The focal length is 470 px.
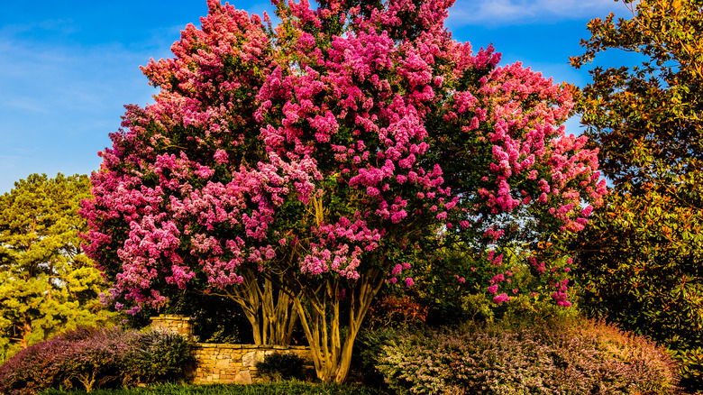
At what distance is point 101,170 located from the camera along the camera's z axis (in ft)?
45.7

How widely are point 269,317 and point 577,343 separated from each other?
984cm

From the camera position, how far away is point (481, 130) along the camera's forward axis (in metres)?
10.4

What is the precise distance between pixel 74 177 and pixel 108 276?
22.6 m

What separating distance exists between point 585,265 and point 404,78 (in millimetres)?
7675

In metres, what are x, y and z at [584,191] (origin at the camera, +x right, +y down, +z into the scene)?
(5.38, -0.14, 10.82)

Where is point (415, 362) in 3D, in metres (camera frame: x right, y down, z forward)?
(1.26, 3.27, 9.30)

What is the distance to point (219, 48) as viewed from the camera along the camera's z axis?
1204 cm

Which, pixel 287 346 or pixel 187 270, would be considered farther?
pixel 287 346

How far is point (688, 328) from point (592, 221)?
3396 mm

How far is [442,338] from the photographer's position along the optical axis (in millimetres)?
9719

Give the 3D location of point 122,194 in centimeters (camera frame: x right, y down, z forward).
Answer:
(-538, -7, 1100)

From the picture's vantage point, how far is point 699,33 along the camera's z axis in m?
12.9

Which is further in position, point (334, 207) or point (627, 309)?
point (627, 309)

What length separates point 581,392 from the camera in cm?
920

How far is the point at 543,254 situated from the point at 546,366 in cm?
371

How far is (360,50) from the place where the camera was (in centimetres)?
1050

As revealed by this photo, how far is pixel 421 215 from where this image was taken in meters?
10.7

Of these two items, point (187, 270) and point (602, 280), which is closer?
point (187, 270)

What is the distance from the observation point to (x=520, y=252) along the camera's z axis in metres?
11.9

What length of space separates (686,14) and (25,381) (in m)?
20.1
